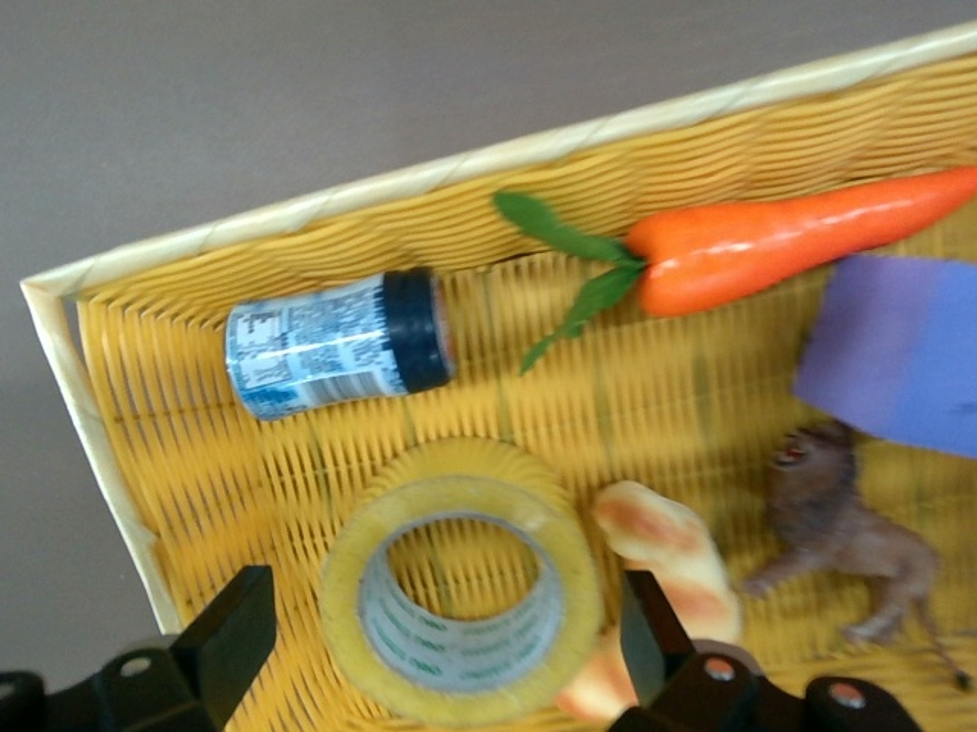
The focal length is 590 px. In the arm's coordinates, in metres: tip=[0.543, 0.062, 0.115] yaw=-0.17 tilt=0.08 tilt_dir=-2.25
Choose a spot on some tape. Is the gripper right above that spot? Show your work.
Tape: at (463, 598)
Going straight down, the gripper lands at: (468, 495)
Error right in the picture ~ -0.007 m
Error up in the picture ~ -0.077 m
Picture right, in the arm's axes = (cos(yaw), sin(yaw)) = (cos(-0.17), sin(-0.17)) = (0.986, -0.169)
Picture up, in the arm's axes = (-sin(yaw), cos(yaw)) = (0.169, 0.986)
Move = error right * picture right + error up * picture up = -0.007 * (0.986, -0.169) + (-0.077) * (0.169, 0.986) = (-0.020, -0.075) m
Goal = tip + move = (0.543, 0.062) + (-0.020, -0.075) = (0.523, -0.013) m
Distance to move = sqrt((-0.020)**2 + (-0.075)**2) = 0.078 m
Lined up (within 0.02 m)? 0.078 >= 0.02, so no
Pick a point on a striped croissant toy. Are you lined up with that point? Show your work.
Striped croissant toy: at (667, 568)
Going straight down, the gripper lands at: (468, 495)
Error right in the picture ~ 0.082 m
Error up in the picture ~ -0.041 m
Picture right, in the arm's axes = (cos(yaw), sin(yaw)) = (cos(-0.17), sin(-0.17)) = (0.986, -0.169)
Picture up, in the arm's axes = (-sin(yaw), cos(yaw)) = (0.169, 0.986)
Move = error right * picture right + error up * picture up = 0.082 * (0.986, -0.169) + (-0.041) * (0.169, 0.986) = (0.074, -0.054) m
Goal = tip + move = (0.543, 0.062) + (0.074, -0.054) = (0.617, 0.008) m
Distance to move = sqrt(0.074**2 + (-0.054)**2) = 0.092 m
Lined up (within 0.02 m)? 0.092 >= 0.02, so no
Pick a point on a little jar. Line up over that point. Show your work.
Little jar: at (339, 343)
Going straight down, the gripper lands at: (468, 495)
Error right in the picture ~ -0.045 m
Error up in the picture ~ 0.058 m
Picture right, in the arm's axes = (cos(yaw), sin(yaw)) = (cos(-0.17), sin(-0.17)) = (0.986, -0.169)
Picture up, in the arm's axes = (-sin(yaw), cos(yaw)) = (0.169, 0.986)
Move = error right * picture right + error up * picture up = -0.045 * (0.986, -0.169) + 0.058 * (0.169, 0.986) = (-0.035, 0.065) m
Goal = tip + move = (0.543, 0.062) + (-0.035, 0.065) = (0.508, 0.127) m
Distance to move = sqrt((-0.035)**2 + 0.065**2) = 0.074 m
Lined up to begin with (within 0.02 m)? 0.074 >= 0.02, so no
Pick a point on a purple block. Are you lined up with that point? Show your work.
Purple block: at (901, 354)
Going straight down, the gripper lands at: (468, 495)
Error right in the picture ~ 0.148 m
Error up in the picture ~ 0.056 m
Picture right, in the arm's axes = (cos(yaw), sin(yaw)) = (cos(-0.17), sin(-0.17)) = (0.986, -0.169)
Picture up, in the arm's axes = (-sin(yaw), cos(yaw)) = (0.169, 0.986)
Move = error right * picture right + error up * picture up = 0.148 * (0.986, -0.169) + 0.056 * (0.169, 0.986) = (0.155, 0.030) m
Goal = tip + move = (0.543, 0.062) + (0.155, 0.030) = (0.698, 0.092) m
Distance to move = sqrt(0.155**2 + 0.030**2) = 0.158 m
Lined up (within 0.02 m)? 0.158 >= 0.02, so no
